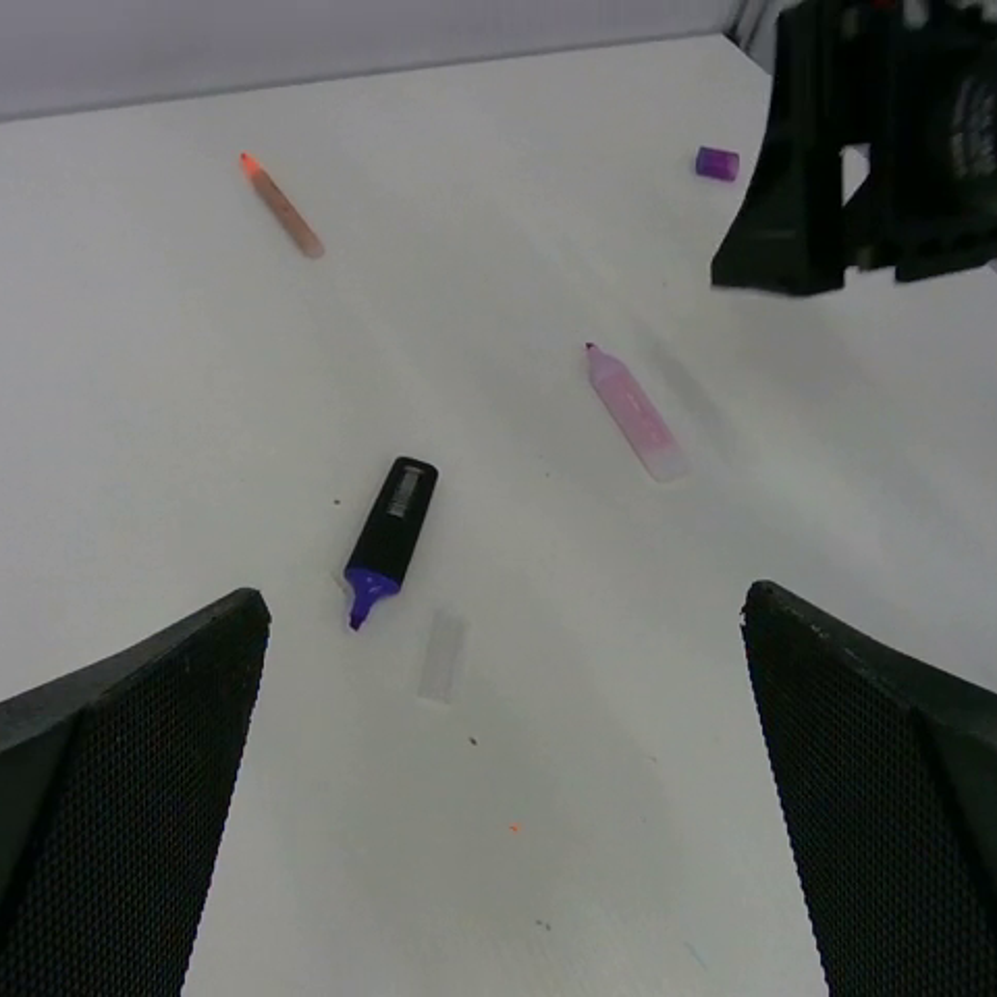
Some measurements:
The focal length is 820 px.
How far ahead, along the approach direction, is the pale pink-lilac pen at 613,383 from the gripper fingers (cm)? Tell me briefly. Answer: 28.6 cm along the approach axis.
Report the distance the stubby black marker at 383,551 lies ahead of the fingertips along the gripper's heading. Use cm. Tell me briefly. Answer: 14.4 cm or so.
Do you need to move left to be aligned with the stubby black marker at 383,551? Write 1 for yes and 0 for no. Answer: 1
